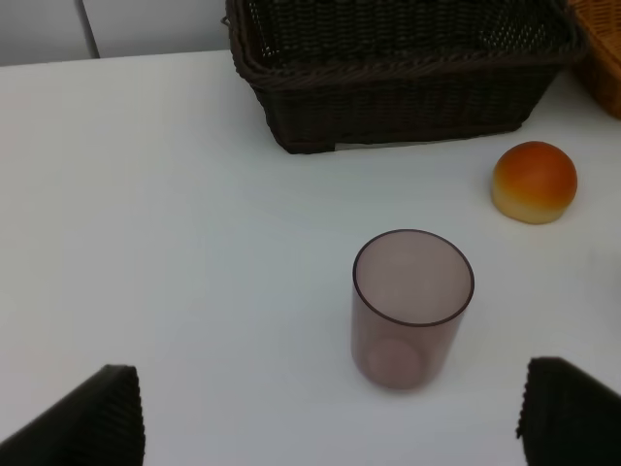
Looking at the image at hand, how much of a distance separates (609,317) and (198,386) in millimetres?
294

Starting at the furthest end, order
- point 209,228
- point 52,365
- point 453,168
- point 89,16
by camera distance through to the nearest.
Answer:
point 89,16, point 453,168, point 209,228, point 52,365

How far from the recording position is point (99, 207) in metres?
0.50

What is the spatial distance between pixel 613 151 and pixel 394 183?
205 mm

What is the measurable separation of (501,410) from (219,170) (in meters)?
0.30

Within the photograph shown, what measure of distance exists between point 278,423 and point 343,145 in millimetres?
264

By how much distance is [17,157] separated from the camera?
53.5 centimetres

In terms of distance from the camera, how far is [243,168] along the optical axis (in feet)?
1.73

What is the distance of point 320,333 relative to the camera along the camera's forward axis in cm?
41.9

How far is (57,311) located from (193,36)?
36.4cm

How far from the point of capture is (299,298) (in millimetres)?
438

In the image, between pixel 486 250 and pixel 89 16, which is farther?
pixel 89 16

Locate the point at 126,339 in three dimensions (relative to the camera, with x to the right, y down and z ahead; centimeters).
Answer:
(-12.8, 7.6, 41.6)

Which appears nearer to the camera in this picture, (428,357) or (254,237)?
(428,357)

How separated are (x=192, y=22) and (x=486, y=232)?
0.40 meters

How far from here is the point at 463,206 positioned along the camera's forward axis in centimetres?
49.7

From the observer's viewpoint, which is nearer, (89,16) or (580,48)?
(580,48)

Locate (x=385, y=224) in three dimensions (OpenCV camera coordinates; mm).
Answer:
(63, -5, 485)

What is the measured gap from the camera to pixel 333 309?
432 millimetres

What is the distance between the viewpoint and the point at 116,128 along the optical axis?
0.56 meters

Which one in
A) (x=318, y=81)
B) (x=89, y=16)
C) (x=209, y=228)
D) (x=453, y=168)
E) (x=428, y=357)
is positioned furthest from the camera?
(x=89, y=16)

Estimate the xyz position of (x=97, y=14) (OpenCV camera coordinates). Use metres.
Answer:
(-0.224, -0.229, 0.632)

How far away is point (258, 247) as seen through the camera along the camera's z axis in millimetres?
469
